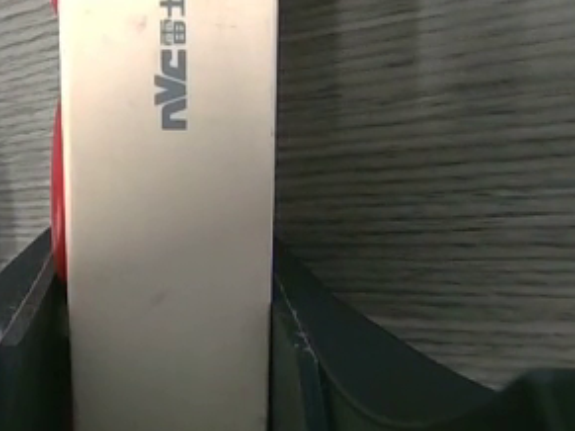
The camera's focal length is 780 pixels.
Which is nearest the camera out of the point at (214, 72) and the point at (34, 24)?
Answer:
point at (214, 72)
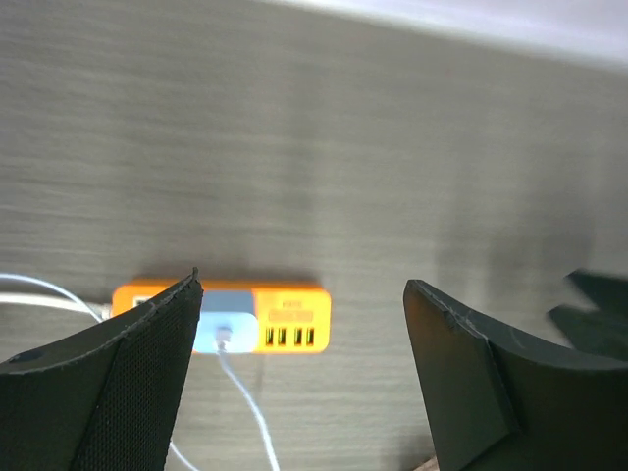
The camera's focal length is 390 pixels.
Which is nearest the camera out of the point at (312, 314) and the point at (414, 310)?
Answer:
point at (414, 310)
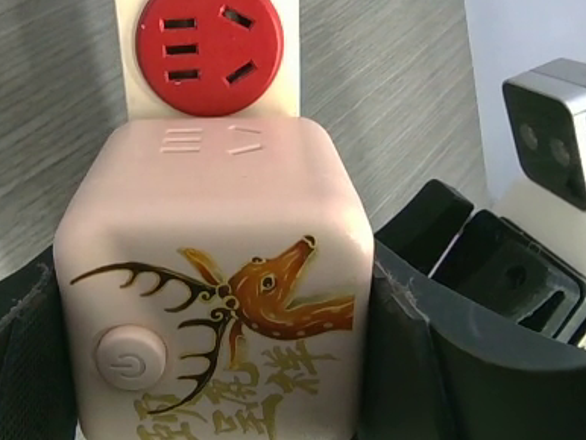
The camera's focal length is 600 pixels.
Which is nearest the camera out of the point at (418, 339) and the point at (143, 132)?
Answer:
point at (418, 339)
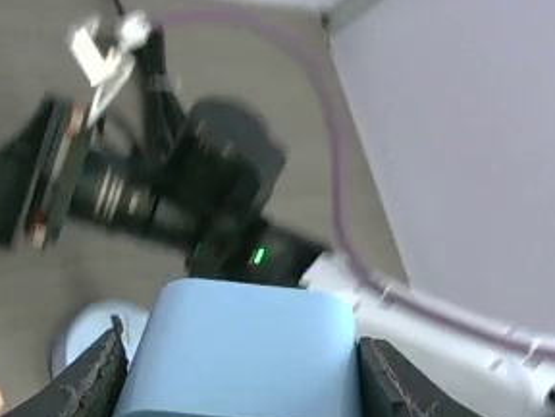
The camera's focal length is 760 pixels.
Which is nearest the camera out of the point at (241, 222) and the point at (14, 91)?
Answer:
point at (241, 222)
